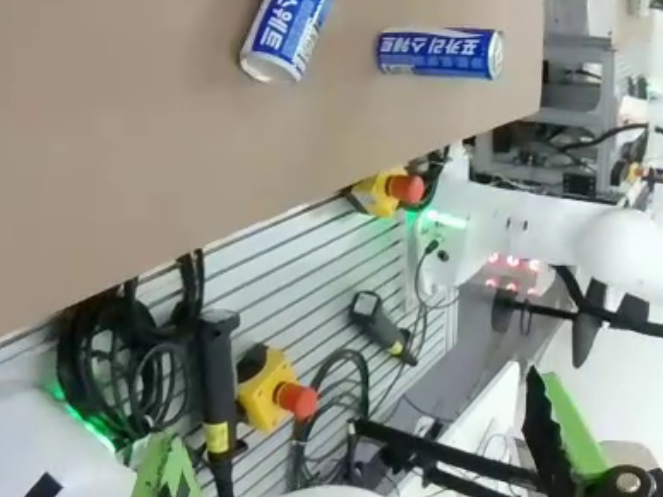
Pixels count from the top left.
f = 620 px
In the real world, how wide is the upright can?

4.8 cm

